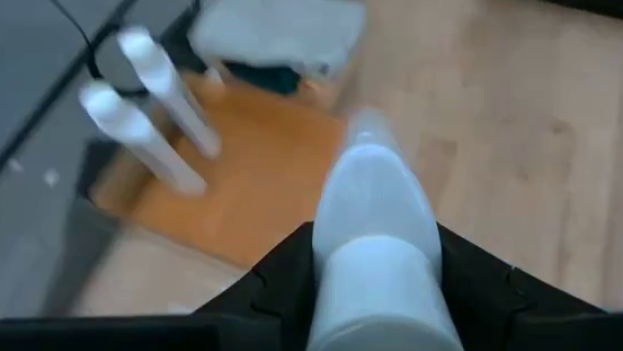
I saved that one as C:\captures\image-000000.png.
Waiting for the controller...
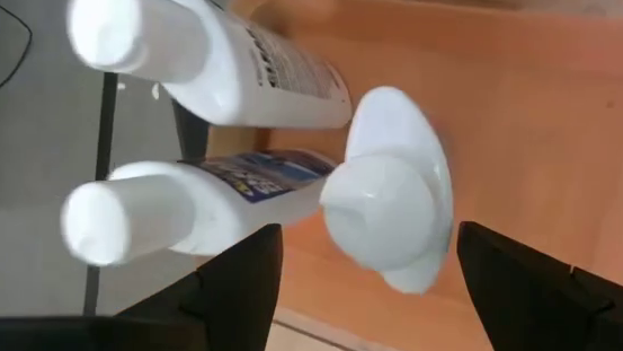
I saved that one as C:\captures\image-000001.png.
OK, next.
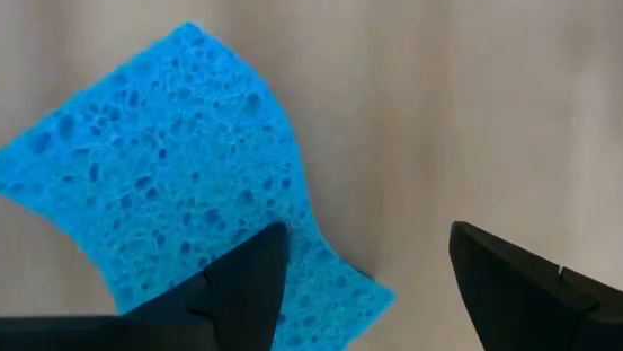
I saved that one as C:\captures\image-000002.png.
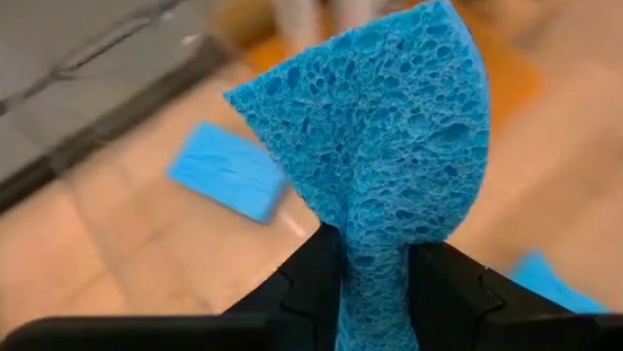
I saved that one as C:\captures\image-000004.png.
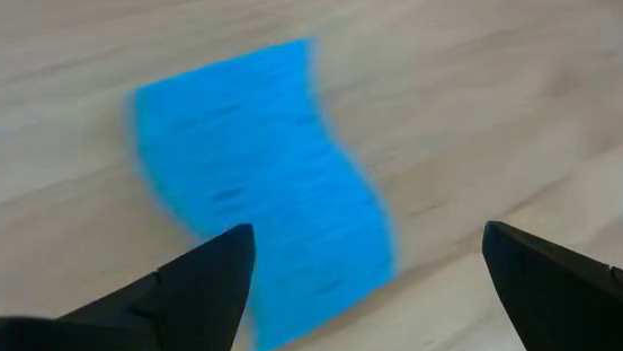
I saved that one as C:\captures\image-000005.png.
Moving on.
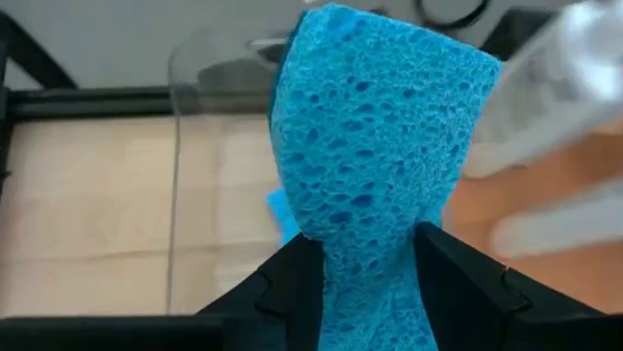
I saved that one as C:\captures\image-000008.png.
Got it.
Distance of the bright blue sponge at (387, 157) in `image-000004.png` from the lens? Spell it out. Eight centimetres
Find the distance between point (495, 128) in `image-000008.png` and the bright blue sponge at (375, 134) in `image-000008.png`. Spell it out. Twenty-one centimetres
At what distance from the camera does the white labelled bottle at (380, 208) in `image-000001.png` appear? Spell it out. Ten centimetres
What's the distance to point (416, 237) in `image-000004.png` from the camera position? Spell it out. Nine centimetres
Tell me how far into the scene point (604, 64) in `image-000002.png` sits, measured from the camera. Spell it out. Fifteen centimetres
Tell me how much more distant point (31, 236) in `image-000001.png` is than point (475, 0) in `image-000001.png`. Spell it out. One hundred forty-six centimetres
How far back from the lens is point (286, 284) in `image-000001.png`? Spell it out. Twenty-six centimetres
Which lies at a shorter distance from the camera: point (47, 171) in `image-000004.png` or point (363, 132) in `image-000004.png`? Point (363, 132) in `image-000004.png`
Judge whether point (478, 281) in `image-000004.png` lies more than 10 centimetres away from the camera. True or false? False
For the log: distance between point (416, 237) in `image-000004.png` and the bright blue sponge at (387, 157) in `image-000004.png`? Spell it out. Two centimetres
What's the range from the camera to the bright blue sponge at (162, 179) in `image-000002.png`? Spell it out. Ten centimetres
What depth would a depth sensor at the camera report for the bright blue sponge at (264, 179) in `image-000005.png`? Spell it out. Fifteen centimetres
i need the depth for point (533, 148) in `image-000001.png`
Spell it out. Twenty-two centimetres
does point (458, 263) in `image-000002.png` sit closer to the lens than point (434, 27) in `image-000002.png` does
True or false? True
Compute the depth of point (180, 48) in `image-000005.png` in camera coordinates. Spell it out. Fourteen centimetres
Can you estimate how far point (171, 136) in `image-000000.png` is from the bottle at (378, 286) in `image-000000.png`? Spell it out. Forty-six centimetres
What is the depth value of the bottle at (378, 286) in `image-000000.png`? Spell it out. Six centimetres
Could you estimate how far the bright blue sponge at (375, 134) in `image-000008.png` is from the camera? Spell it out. Nine centimetres
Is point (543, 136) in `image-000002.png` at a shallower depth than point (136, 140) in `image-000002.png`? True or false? False
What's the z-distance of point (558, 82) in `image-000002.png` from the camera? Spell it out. Fourteen centimetres
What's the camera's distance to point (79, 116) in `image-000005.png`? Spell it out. Thirteen centimetres
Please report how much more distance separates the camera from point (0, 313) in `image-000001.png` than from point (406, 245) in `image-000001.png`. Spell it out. One hundred sixty-nine centimetres
